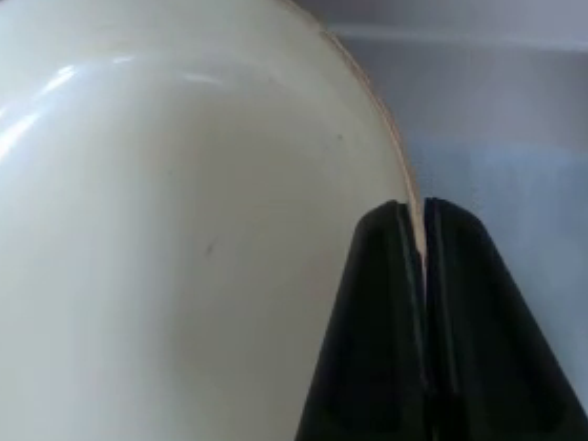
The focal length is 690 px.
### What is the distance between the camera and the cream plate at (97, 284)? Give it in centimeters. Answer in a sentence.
The z-distance from the camera to the cream plate at (97, 284) is 18.3 cm.

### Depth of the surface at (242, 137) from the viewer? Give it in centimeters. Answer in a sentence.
Relative to the camera, the surface at (242, 137) sits at a depth of 17.1 cm.

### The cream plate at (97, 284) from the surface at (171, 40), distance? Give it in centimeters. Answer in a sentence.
Going straight from the cream plate at (97, 284) to the surface at (171, 40) covers 6.4 cm.

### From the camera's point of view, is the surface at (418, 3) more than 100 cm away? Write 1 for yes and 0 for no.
0

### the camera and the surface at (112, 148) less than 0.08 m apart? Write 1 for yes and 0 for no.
0

